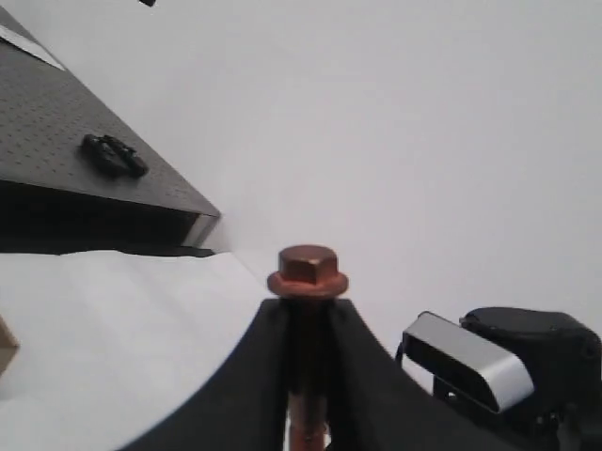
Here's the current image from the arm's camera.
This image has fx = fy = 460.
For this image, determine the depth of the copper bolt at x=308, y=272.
approx. 11.0 centimeters
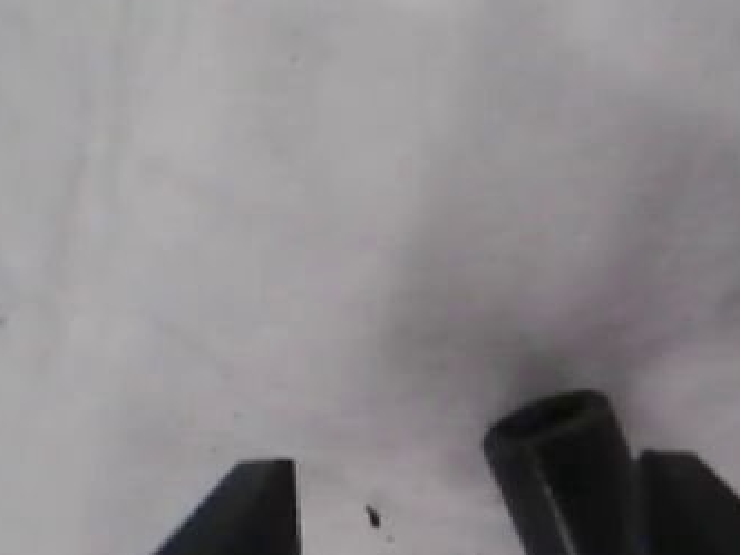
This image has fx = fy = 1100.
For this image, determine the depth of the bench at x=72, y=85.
approx. 15.0 centimeters
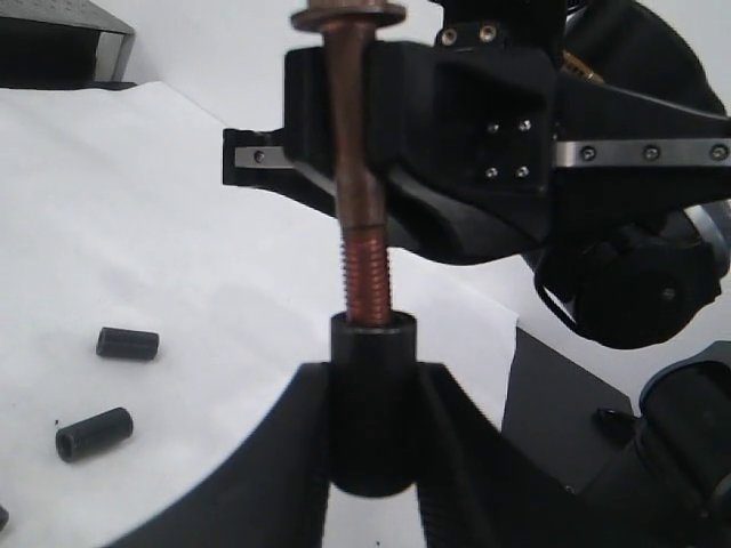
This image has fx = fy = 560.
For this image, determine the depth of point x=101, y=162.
approx. 54.1 centimeters
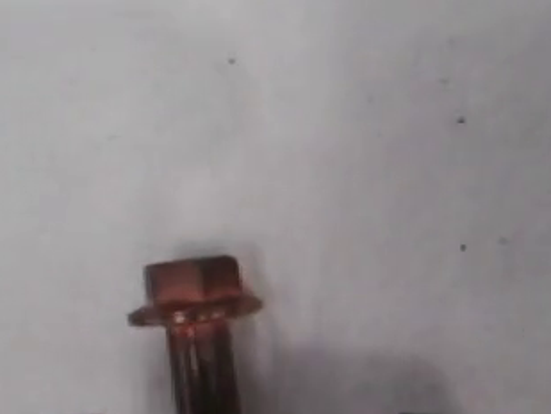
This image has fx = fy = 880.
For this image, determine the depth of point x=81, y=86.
approx. 14.5 centimeters
